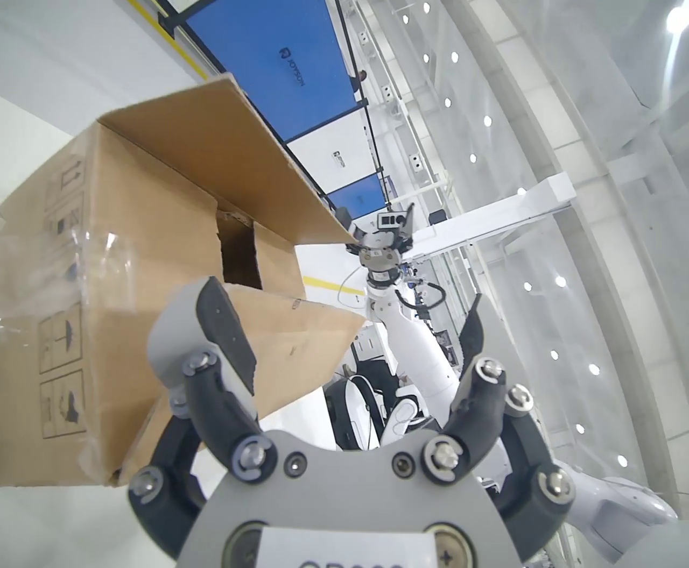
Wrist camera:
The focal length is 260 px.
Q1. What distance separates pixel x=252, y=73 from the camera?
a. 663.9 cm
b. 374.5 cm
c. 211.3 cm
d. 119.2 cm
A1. c

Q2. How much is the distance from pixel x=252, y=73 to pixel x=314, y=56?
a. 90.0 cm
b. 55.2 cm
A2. b

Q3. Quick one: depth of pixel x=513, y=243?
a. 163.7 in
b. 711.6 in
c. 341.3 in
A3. c

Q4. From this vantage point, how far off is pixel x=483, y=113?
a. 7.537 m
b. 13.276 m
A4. a

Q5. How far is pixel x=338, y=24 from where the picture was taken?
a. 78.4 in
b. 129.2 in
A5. a

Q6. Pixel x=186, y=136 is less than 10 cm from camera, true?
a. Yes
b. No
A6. b

